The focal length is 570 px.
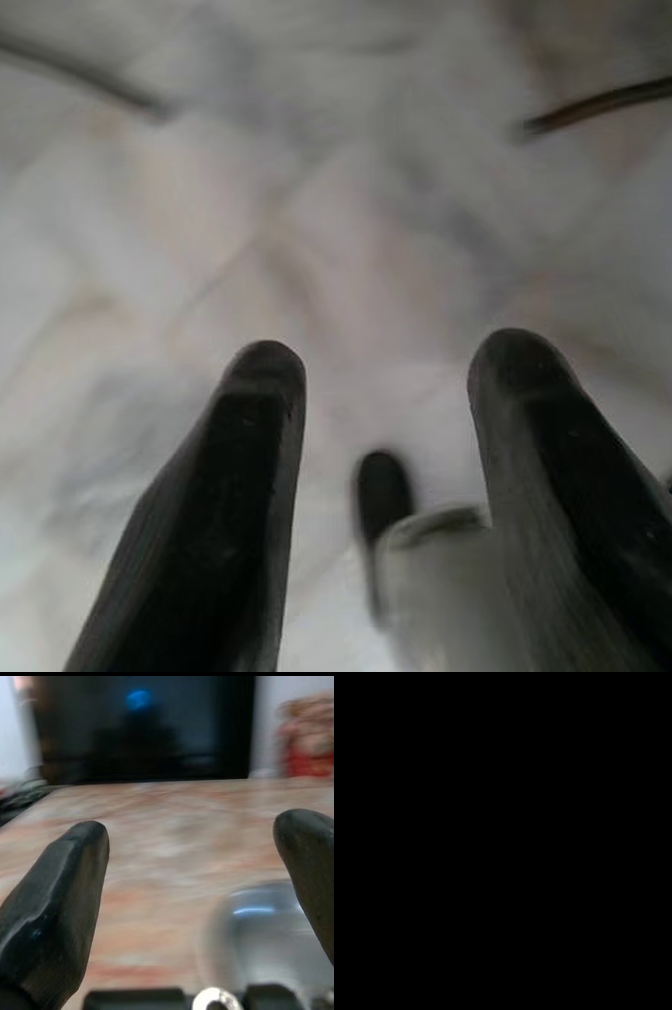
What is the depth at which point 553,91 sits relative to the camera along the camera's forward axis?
79.9 cm

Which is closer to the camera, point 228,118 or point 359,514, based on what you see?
point 359,514

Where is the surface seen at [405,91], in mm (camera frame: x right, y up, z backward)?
(98, 345, -802)

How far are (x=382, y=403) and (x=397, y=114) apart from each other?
0.41 meters

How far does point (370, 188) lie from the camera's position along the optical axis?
0.75 metres

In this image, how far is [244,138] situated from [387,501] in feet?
1.66

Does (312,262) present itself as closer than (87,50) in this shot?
Yes

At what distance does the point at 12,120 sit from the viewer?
81.3cm

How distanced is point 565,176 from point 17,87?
78.4 cm

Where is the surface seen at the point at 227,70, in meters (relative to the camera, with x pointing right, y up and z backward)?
(-0.152, 0.371, -0.800)

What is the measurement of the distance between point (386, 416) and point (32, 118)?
0.65 metres

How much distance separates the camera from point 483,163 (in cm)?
77.8

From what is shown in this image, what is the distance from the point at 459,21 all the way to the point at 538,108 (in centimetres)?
17.5

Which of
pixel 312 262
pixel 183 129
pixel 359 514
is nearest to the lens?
pixel 359 514

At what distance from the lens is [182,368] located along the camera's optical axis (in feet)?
2.23

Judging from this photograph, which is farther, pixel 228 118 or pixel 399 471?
pixel 228 118

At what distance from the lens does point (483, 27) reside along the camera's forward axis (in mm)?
819

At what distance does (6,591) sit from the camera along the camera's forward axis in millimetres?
661

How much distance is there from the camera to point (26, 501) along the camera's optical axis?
673mm

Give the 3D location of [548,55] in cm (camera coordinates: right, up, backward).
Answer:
(30.7, 40.4, -80.8)

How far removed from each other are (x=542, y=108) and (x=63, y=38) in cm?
69.0

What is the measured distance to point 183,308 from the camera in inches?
27.30

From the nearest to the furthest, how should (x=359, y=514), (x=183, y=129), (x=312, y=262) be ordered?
1. (x=359, y=514)
2. (x=312, y=262)
3. (x=183, y=129)
